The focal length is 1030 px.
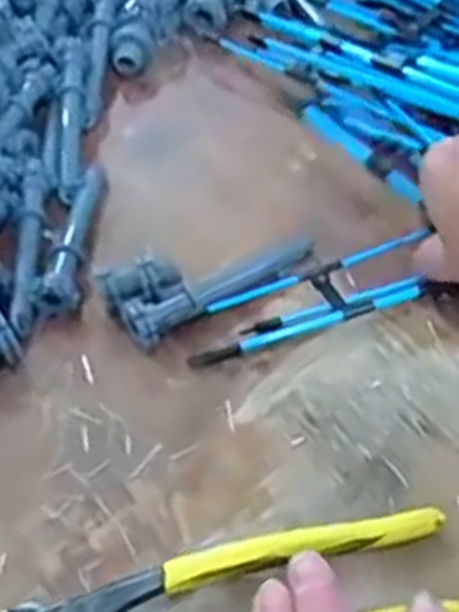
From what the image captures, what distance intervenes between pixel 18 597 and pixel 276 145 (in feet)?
0.87

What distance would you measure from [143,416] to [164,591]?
85 mm

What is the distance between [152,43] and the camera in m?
0.58

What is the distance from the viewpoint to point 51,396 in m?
0.45

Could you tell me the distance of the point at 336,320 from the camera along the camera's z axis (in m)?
0.45

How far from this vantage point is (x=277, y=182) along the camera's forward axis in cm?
51.9

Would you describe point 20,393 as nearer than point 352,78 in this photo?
Yes

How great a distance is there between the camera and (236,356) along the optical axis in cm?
45.2

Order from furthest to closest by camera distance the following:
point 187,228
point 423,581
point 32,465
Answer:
point 187,228, point 32,465, point 423,581

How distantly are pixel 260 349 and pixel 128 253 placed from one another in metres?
0.09

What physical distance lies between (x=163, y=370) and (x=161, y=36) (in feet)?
0.76

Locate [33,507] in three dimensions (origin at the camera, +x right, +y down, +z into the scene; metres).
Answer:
(-0.077, 0.080, 0.412)

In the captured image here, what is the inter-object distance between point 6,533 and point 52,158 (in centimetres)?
20.5

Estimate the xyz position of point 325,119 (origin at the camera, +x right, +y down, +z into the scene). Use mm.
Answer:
(50, -96, 532)

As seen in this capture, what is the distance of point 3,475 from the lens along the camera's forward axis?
1.389 feet

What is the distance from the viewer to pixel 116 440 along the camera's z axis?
1.402 ft

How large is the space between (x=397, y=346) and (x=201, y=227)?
0.12m

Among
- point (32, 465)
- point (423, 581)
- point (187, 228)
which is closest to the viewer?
point (423, 581)

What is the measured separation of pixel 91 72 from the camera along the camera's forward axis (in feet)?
1.86

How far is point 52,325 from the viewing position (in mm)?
473

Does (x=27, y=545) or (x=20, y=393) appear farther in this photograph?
(x=20, y=393)

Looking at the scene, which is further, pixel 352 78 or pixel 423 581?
pixel 352 78

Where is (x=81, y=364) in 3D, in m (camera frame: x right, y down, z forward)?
(-0.064, 0.026, 0.455)
